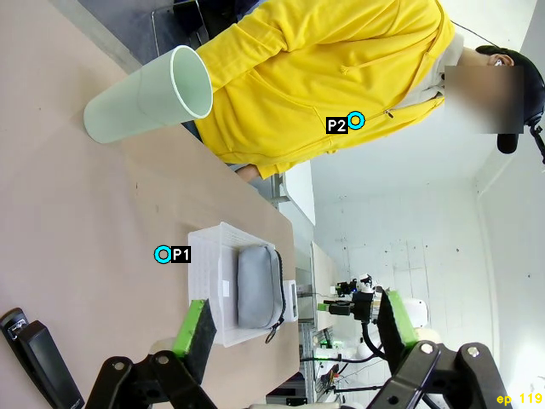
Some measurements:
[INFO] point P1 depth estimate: 0.47 metres
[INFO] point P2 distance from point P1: 0.51 metres
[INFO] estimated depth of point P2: 0.68 metres
